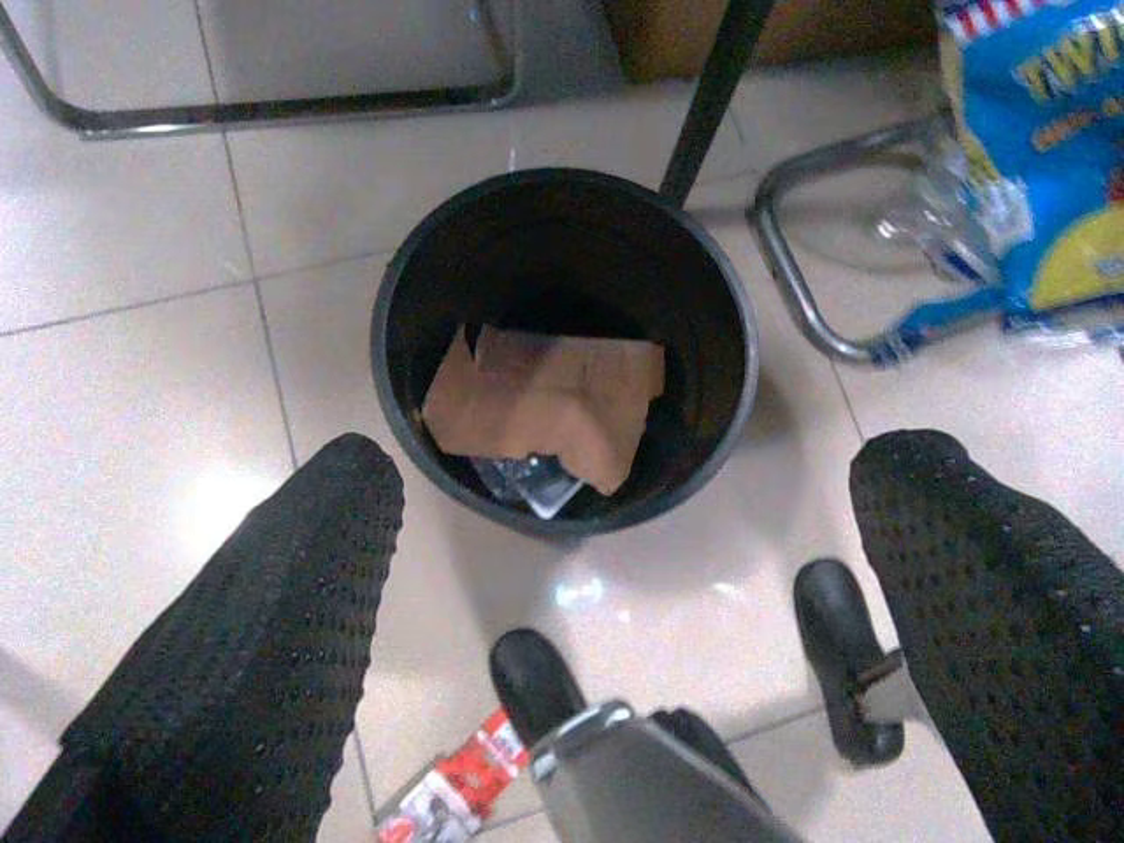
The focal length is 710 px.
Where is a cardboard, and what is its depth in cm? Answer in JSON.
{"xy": [564, 396], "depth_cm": 65.2}
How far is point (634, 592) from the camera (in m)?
0.680
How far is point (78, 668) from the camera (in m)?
0.612
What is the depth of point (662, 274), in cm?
56.7
